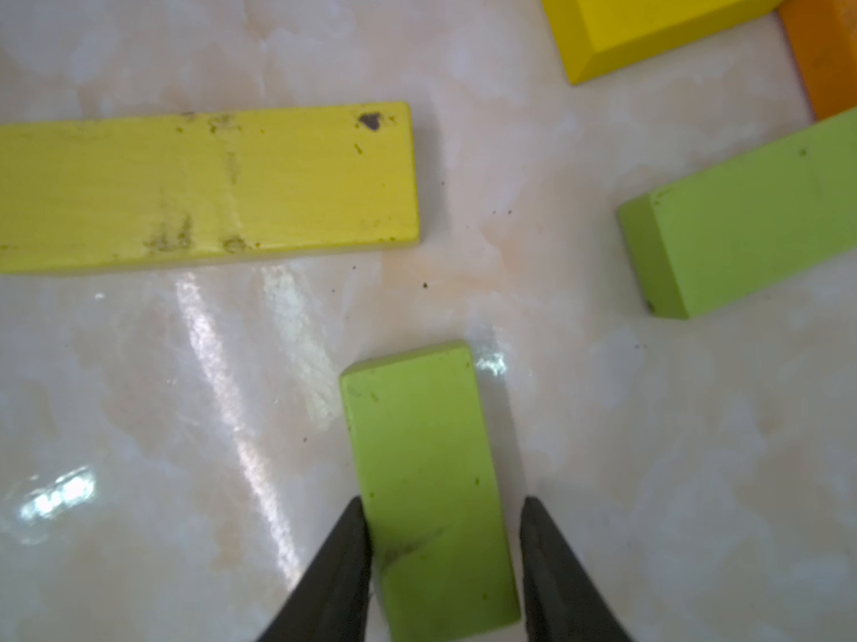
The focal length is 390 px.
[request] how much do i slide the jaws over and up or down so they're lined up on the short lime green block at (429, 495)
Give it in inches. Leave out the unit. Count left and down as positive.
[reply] [0.2, -0.6]
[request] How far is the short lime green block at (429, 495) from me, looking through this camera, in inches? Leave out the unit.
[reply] 3.3
